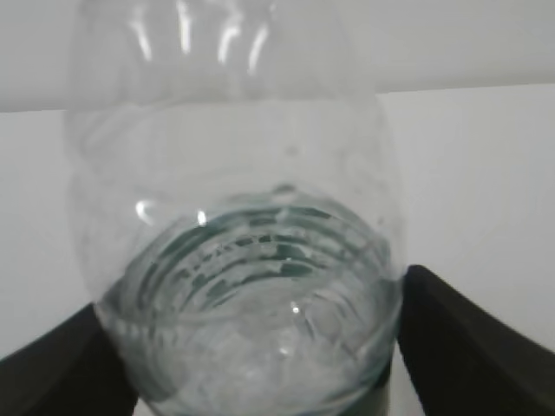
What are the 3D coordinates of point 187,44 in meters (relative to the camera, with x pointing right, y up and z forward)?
(-0.079, 0.127, 0.368)

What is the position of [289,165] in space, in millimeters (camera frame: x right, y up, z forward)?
(7, 19, 301)

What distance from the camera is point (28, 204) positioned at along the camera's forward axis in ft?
0.943

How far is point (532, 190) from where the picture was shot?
227 mm

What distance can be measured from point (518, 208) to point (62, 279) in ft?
0.780

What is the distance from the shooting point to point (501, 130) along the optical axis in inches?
10.96

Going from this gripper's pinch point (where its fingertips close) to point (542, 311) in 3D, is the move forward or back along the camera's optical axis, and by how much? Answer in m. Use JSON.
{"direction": "forward", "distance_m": 0.048}

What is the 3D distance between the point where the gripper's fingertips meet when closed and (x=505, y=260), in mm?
125

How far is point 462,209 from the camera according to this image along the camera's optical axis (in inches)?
8.80

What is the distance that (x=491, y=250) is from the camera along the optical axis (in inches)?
7.79

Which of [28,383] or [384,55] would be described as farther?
[384,55]

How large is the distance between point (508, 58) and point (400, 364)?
276 millimetres

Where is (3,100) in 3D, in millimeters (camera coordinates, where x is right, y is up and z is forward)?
(-288, 95, 447)

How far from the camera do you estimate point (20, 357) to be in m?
0.076

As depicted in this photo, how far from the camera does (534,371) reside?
0.069 meters

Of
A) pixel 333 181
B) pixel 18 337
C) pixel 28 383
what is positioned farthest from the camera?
pixel 333 181

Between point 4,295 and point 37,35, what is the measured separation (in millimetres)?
269

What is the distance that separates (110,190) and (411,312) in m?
0.246

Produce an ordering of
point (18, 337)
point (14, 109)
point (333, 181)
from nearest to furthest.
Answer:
point (18, 337), point (333, 181), point (14, 109)

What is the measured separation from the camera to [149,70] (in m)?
0.377

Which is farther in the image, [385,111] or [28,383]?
[385,111]

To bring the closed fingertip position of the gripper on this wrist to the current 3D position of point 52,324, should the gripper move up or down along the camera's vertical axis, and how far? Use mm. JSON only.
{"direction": "down", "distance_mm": 37}

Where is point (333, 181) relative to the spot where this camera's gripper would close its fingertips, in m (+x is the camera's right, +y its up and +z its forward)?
(0.037, 0.032, 0.159)

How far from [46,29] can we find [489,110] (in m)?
0.376

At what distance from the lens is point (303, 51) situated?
1.157 ft

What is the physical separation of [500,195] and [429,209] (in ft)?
0.126

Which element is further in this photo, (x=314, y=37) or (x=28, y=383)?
(x=314, y=37)
